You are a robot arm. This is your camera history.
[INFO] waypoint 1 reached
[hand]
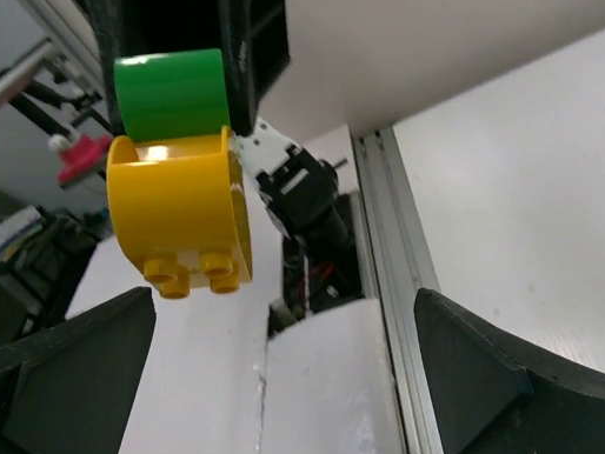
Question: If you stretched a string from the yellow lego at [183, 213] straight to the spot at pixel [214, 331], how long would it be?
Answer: 52.7cm

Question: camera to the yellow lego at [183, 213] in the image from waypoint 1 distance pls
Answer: 12.3cm

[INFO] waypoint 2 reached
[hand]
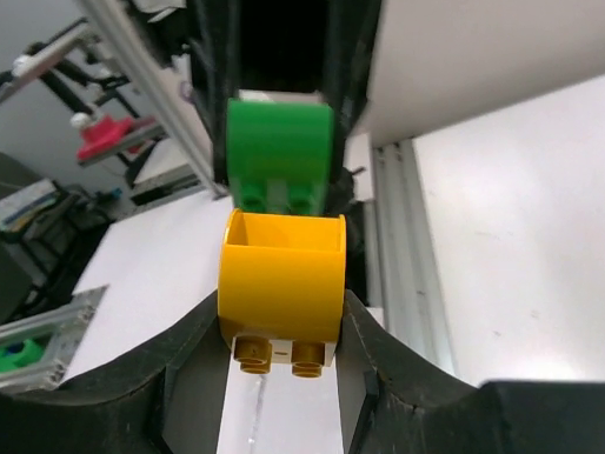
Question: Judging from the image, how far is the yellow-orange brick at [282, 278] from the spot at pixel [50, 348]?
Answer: 79.0cm

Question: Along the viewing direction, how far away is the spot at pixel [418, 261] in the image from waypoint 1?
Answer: 53.7cm

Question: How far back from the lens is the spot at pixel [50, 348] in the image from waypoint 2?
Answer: 76.2cm

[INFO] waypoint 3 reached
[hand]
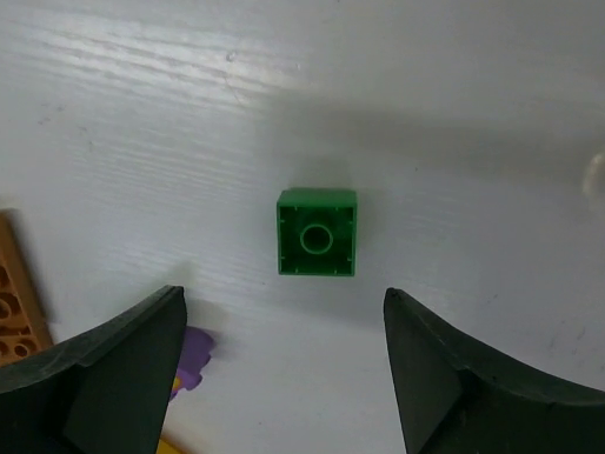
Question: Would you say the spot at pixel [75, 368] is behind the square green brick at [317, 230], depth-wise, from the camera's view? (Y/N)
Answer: N

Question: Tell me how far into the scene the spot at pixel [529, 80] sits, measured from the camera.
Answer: 18.0cm

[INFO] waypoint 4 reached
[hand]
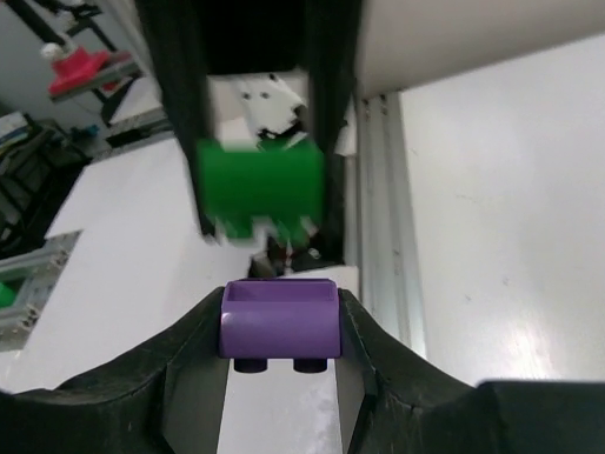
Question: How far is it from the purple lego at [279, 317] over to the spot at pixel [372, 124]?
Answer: 64.2cm

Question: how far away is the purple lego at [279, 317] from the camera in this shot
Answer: 11.9cm

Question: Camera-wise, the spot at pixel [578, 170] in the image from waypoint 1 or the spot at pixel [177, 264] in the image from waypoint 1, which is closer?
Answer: the spot at pixel [177, 264] in the image from waypoint 1

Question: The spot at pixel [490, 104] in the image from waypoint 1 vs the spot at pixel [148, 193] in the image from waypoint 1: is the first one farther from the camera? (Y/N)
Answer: Y

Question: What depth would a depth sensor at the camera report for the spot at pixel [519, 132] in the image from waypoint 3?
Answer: 18.7cm

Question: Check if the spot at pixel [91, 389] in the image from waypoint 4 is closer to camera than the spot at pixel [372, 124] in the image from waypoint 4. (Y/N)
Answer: Y

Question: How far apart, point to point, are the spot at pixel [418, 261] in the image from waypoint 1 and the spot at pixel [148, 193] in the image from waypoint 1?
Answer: 45.3cm

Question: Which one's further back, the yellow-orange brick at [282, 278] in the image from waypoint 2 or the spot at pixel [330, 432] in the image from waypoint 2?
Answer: the spot at pixel [330, 432] in the image from waypoint 2

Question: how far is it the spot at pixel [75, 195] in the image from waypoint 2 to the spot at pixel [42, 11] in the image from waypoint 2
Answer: 93.2cm

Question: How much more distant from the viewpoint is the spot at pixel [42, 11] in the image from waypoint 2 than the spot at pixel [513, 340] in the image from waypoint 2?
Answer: 165.7cm

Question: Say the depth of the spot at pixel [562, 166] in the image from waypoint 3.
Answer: 19.0cm

